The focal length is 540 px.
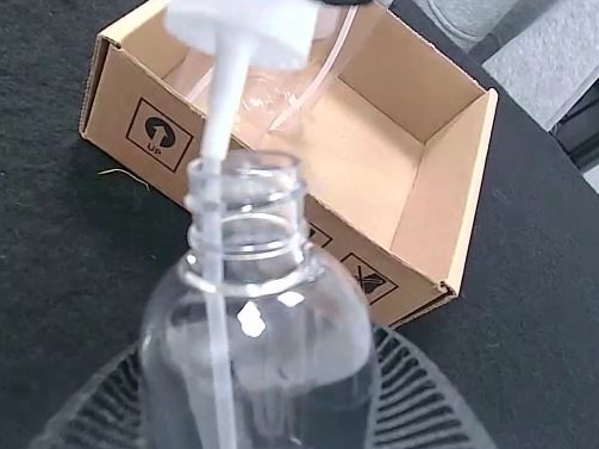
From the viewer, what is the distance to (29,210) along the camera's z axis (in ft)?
0.619

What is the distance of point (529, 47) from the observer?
47.5 centimetres

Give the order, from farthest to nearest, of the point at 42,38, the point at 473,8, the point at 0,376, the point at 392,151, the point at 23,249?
the point at 473,8 → the point at 392,151 → the point at 42,38 → the point at 23,249 → the point at 0,376

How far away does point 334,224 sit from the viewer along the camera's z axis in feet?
0.659

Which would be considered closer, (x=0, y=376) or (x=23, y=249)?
(x=0, y=376)

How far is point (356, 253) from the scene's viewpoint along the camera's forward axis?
20.7cm

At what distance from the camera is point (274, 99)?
0.905ft

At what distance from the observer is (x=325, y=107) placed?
299 millimetres

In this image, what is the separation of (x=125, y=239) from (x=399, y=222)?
14.2 cm

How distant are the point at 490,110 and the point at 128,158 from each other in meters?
0.180

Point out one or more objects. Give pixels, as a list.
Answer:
- open bottle (254, 318)

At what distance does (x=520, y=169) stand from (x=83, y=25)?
0.908 ft

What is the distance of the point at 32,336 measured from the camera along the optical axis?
0.168 metres

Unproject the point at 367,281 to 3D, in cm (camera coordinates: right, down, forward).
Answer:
(2.7, 2.3, 21.5)

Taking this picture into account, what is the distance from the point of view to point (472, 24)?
1.636ft

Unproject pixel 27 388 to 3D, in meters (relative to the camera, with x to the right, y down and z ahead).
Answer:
(-0.083, 0.050, 0.160)

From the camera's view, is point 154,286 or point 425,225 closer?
point 154,286
